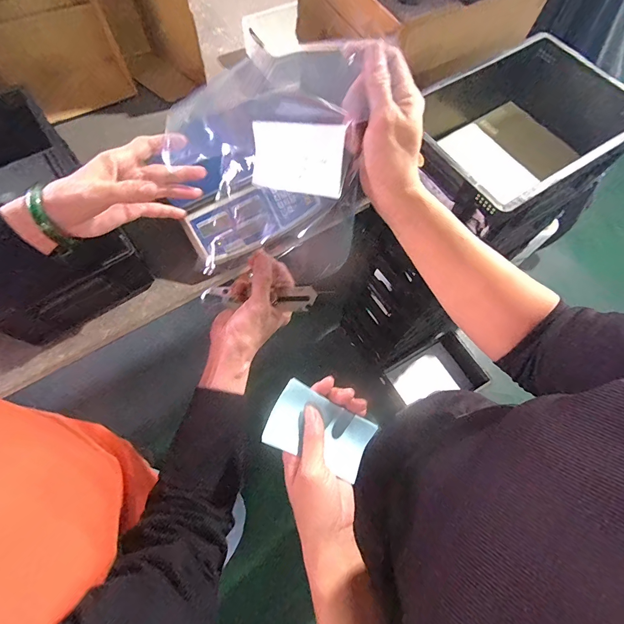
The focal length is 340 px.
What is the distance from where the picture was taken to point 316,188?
1.071ft

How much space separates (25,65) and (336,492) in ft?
3.809

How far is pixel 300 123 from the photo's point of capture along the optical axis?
0.319m

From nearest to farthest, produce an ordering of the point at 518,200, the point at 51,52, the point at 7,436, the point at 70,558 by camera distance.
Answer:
the point at 70,558
the point at 7,436
the point at 518,200
the point at 51,52

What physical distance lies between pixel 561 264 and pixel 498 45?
1.133 meters

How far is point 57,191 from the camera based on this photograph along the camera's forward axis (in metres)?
0.298

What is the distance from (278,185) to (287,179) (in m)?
0.012

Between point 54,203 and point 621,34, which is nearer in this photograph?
point 54,203

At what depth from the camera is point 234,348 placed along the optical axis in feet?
1.122

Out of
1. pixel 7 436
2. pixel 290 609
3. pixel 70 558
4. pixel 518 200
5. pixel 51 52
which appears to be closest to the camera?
pixel 70 558

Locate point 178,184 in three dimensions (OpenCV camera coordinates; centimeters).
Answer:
(-14.4, -13.7, 37.3)

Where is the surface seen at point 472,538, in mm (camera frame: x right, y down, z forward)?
(142, 200, 304)

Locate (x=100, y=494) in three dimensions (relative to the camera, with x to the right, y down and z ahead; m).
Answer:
(-0.183, 0.158, 0.299)

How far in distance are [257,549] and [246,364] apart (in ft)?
0.606

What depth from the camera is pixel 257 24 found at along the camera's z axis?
889mm

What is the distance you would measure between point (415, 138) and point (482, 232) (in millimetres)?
277

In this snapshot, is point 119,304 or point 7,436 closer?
point 7,436

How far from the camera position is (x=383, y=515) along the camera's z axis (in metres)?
0.330

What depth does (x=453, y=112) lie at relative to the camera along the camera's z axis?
74.6 centimetres

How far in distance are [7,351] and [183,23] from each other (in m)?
0.776

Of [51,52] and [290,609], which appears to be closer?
[290,609]

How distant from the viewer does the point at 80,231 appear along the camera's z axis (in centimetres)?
33.1

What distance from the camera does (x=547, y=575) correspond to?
0.275 metres
